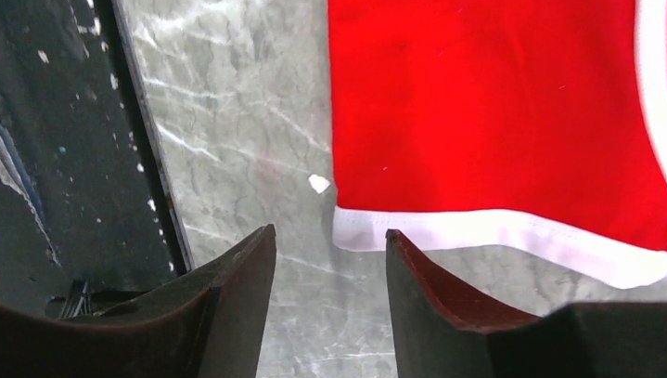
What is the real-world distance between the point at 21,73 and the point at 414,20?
0.551ft

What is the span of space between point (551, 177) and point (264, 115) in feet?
0.409

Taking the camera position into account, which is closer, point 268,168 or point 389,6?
point 389,6

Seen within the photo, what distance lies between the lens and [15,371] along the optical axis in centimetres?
3.6

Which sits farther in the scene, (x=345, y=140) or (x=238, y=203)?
(x=238, y=203)

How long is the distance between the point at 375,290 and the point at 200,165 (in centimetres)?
11.1

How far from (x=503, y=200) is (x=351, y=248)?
2.89 inches

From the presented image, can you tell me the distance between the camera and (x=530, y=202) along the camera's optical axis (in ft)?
0.565

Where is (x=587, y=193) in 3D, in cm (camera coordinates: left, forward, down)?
(-10.6, 16.4, 0.2)

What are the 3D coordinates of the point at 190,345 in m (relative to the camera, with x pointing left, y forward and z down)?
(0.023, 0.067, 0.026)

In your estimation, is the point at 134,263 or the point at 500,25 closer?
the point at 500,25

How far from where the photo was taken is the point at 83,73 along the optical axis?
174mm

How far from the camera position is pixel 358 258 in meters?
0.211

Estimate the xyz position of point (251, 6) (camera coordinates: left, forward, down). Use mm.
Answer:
(32, 157, -71)

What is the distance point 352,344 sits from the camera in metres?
0.239

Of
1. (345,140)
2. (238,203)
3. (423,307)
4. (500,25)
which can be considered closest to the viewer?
(423,307)

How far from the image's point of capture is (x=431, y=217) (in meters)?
0.179

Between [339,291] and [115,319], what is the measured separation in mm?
164

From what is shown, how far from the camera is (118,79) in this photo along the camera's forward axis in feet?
0.573

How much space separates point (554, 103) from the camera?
15.4cm

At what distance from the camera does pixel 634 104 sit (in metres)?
0.149

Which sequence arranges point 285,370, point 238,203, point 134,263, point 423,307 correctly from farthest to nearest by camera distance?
point 285,370
point 134,263
point 238,203
point 423,307

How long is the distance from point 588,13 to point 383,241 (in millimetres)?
123
